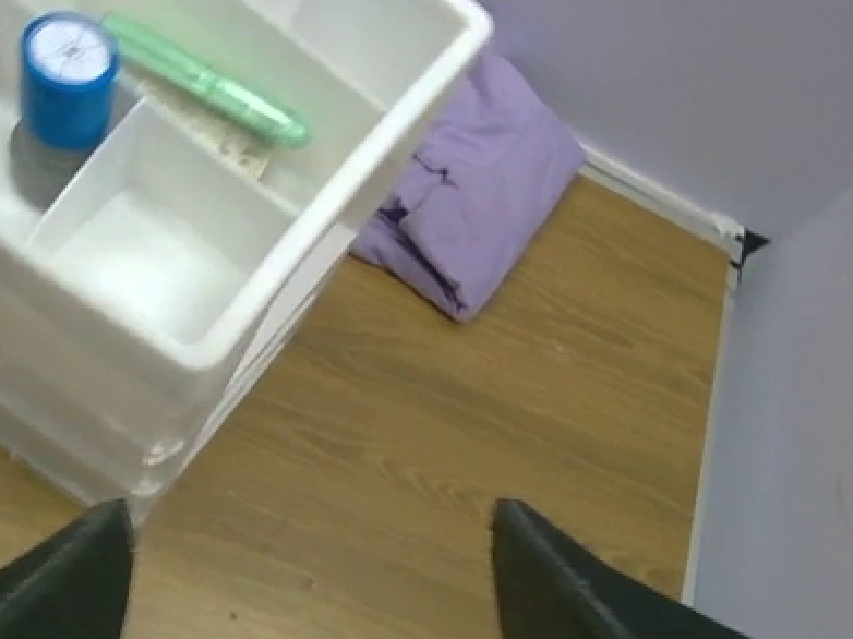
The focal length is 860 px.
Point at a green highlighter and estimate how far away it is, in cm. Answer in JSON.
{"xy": [142, 44], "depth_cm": 30.1}
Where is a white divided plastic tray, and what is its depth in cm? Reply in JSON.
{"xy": [112, 317], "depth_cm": 26.5}
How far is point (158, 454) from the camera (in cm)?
34.6
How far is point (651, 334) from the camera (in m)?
0.64
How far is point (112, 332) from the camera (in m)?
0.27
